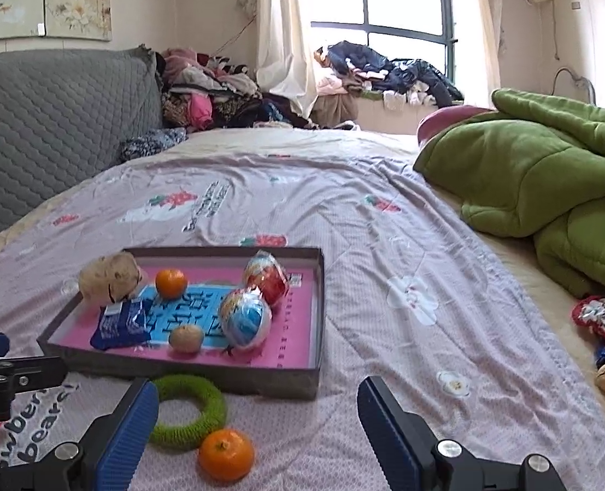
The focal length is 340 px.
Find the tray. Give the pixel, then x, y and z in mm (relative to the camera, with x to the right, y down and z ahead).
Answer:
(307, 376), at (6, 104, 255)

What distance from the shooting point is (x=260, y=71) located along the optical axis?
2316mm

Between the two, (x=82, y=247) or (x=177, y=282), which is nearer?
(x=177, y=282)

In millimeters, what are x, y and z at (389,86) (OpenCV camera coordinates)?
(788, -1401, 2642)

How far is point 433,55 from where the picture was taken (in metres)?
2.951

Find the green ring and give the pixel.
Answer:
(186, 413)

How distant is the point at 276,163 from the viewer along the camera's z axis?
37.22 inches

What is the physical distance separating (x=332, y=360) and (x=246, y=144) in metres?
1.201

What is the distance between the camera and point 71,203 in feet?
2.387

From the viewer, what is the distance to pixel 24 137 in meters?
0.758

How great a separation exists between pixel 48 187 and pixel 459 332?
3.881 ft

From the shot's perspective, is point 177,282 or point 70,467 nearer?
point 70,467

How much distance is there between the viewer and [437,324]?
351 millimetres

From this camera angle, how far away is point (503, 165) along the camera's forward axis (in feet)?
1.878

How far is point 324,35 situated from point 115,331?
139.10 inches

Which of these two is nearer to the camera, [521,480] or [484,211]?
[521,480]

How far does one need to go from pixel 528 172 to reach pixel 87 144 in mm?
1395

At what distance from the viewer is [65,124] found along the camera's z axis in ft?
3.151

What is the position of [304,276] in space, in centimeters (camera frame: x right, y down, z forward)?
(0.3, 4.0, 43.7)
